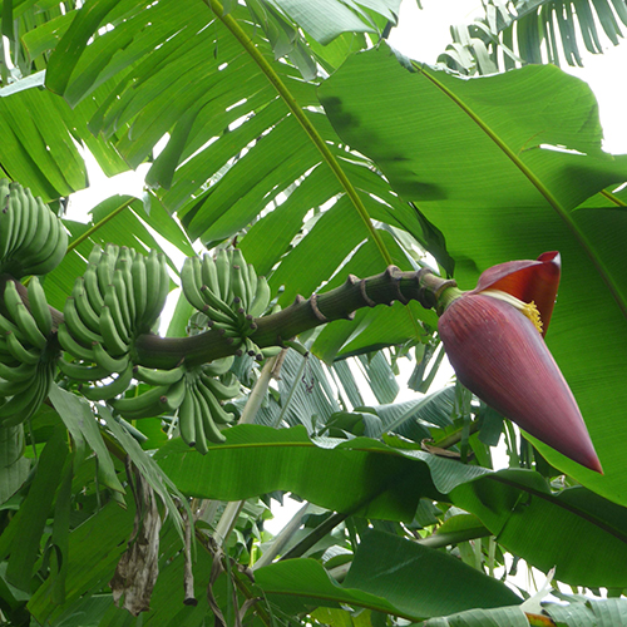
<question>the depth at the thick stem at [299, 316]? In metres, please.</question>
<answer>Approximately 1.159m</answer>
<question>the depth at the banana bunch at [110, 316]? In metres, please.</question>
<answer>Approximately 1.237m</answer>
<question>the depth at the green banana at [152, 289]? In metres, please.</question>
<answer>Approximately 1.333m</answer>
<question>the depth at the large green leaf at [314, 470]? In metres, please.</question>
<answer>Approximately 2.021m</answer>
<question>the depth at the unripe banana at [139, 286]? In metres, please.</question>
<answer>Approximately 1.322m</answer>
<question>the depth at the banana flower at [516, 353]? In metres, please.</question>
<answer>Approximately 1.036m</answer>
